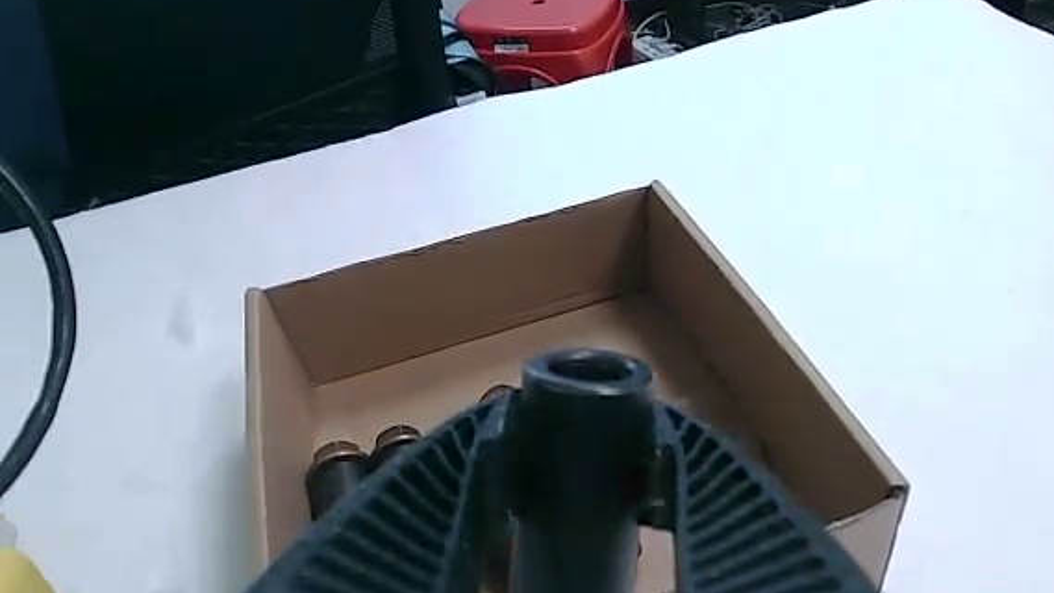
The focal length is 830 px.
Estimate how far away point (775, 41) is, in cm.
50.3
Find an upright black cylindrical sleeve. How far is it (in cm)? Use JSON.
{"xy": [577, 508], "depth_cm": 12.2}
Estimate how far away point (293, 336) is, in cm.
29.3
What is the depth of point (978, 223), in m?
0.355
